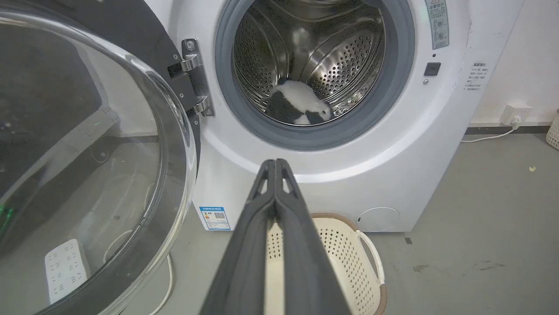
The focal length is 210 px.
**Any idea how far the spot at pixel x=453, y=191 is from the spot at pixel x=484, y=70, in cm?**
57.3 centimeters

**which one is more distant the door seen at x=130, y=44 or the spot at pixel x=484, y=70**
The spot at pixel x=484, y=70

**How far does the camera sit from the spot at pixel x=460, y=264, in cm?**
54.6 centimeters

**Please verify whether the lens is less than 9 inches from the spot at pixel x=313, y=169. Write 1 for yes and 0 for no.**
0

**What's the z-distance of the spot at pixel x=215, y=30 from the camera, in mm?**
343 millimeters

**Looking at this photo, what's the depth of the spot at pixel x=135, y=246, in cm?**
29.4 centimeters

